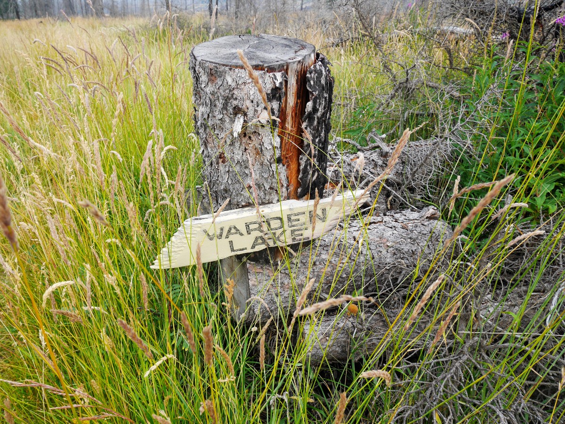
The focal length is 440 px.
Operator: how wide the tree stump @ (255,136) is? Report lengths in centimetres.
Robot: I'd put it at 27.4 cm.
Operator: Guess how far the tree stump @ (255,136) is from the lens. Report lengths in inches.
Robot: Its depth is about 35.5 in.
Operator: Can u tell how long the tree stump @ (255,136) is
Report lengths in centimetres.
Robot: Roughly 58.9 cm at its longest.
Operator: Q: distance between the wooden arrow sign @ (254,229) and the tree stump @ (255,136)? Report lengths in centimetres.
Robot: Roughly 19.0 cm in a straight line.
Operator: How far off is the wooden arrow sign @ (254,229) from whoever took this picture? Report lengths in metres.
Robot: It's about 0.922 m away.
